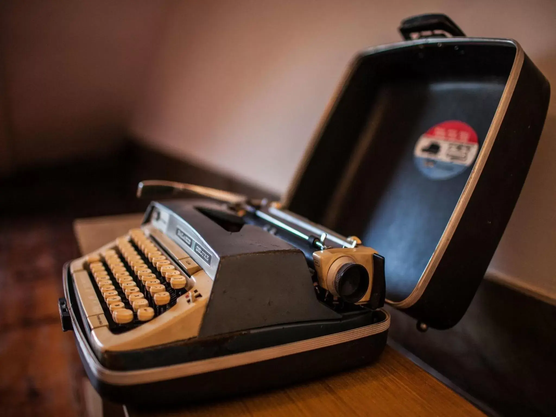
Query: Decide: the typewriter at (x=222, y=298) or the portable typewriter at (x=303, y=274), larger in actual size.
Result: The portable typewriter.
Query: Distance between the portable typewriter at (x=303, y=274) and the typewriter keyboard at (x=138, y=281) please
Give it in cm.
Result: 18 cm.
Query: quick check: the typewriter keyboard or the typewriter at (x=222, y=298) closer to cam?
Result: The typewriter.
